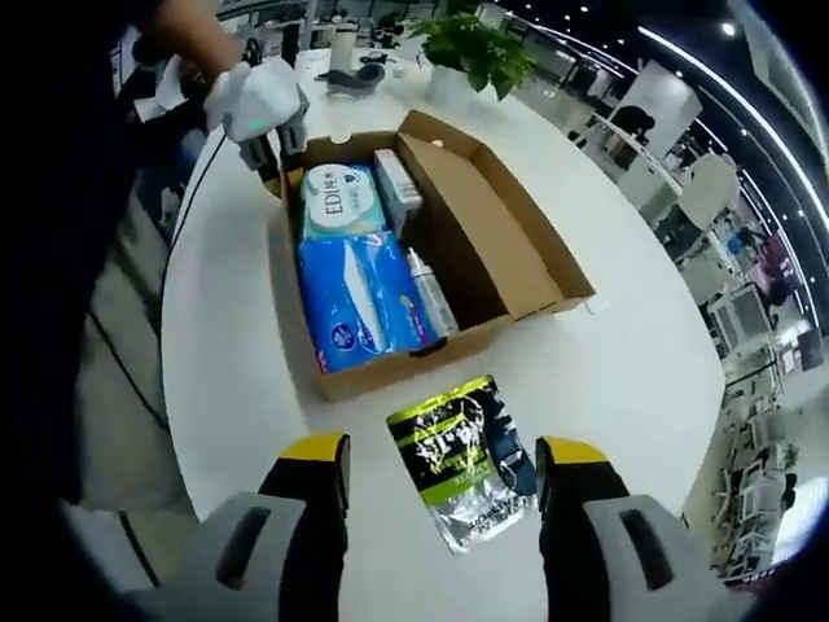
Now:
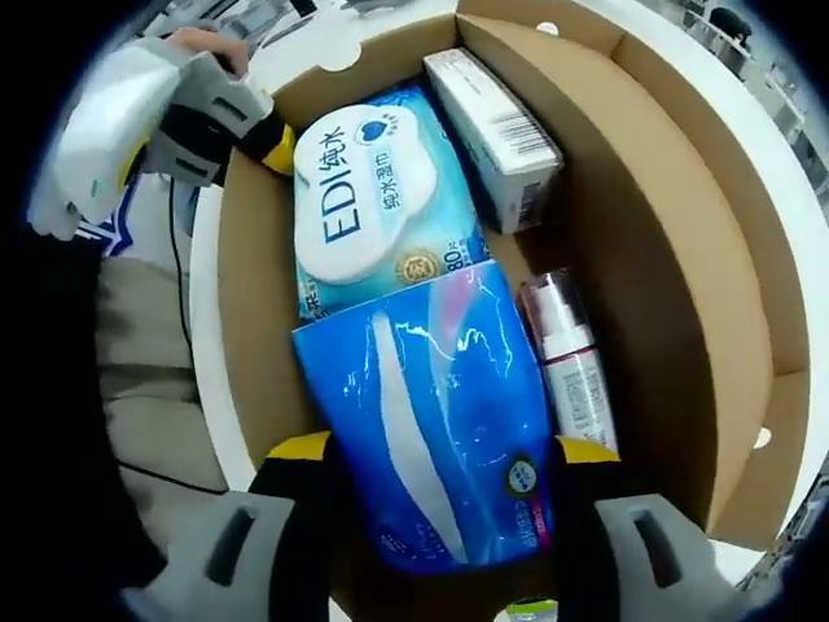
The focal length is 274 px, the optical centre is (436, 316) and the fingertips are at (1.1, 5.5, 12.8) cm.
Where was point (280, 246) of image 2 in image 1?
[289, 215]
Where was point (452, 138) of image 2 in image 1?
[378, 190]
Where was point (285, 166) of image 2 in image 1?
[297, 181]
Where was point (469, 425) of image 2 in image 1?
[385, 281]
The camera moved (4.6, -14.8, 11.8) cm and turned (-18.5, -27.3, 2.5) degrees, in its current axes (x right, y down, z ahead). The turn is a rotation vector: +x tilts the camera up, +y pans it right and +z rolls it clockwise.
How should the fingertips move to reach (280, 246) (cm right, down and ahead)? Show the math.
Same point in image 1: (289, 215)
Lens distortion: too large to triangulate
Depth ≈ 13.3 cm
Right of the camera ≈ -8.8 cm
Down from the camera ≈ -3.9 cm
Offset = (right, down, depth) - fingertips = (-8.8, -3.9, 13.3) - (1.1, 5.5, 12.8) = (-9.9, -9.4, 0.5) cm
Between the fingers? no
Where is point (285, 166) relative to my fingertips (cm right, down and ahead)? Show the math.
Same point in image 1: (297, 181)
Lens distortion: too large to triangulate
Depth ≈ 13.8 cm
Right of the camera ≈ -9.8 cm
Down from the camera ≈ -9.7 cm
Offset = (right, down, depth) - fingertips = (-9.8, -9.7, 13.8) - (1.1, 5.5, 12.8) = (-10.9, -15.2, 1.0) cm
Between the fingers? no
